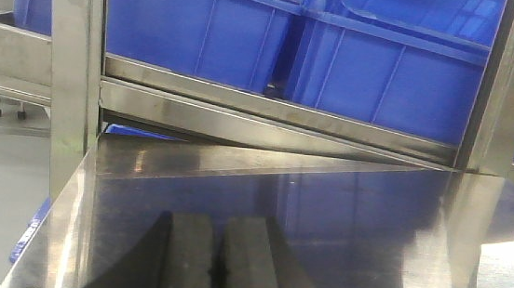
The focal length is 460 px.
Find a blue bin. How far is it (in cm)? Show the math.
Location: (371, 73)
Edge pixels: (373, 123), (397, 32)
Size in pixels = √((397 − 373)² + (123 − 32)²) = 94 px
Physical size ≈ 14.4 cm
Depth = focal length × physical size / size in pixels = 460 × 14.4 / 94 = 70.5 cm
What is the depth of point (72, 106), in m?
0.63
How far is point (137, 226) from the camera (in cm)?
39.7
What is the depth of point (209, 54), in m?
0.77
